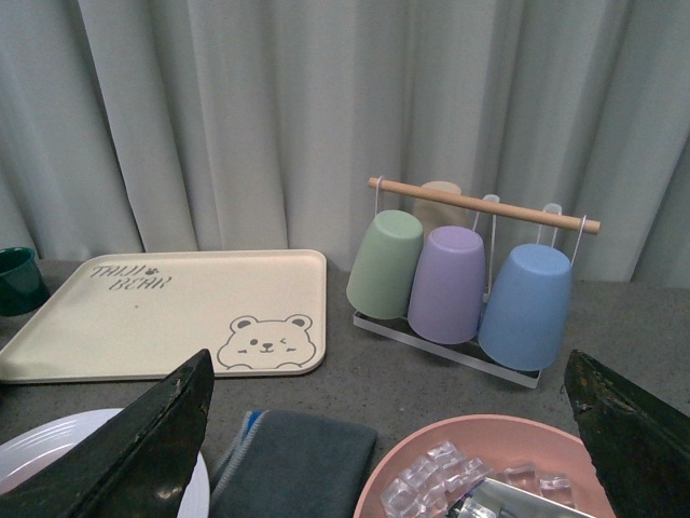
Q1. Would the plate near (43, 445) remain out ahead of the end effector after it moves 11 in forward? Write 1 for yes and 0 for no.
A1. 0

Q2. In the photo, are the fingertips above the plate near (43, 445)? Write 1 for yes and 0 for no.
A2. 1.

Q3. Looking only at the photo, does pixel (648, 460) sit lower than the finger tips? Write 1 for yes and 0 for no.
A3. 1.

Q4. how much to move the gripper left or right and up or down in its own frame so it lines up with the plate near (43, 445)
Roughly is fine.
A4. You'd move 11 in left and 10 in down.

